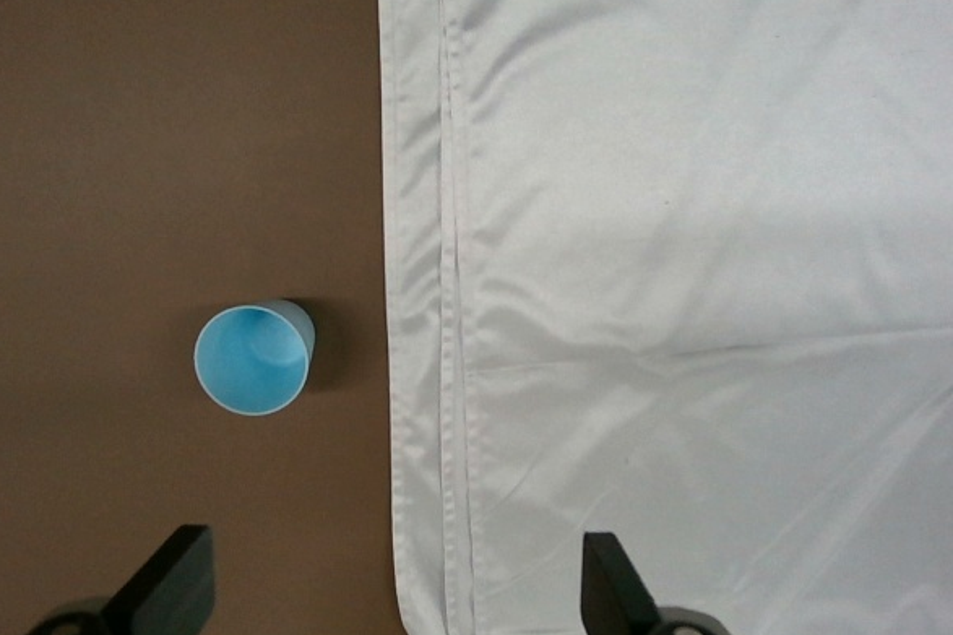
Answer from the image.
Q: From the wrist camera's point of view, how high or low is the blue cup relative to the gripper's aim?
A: up: 12 millimeters
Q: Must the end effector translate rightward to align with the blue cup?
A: no
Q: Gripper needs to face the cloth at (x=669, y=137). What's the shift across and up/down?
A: right: 184 millimeters, then up: 174 millimeters
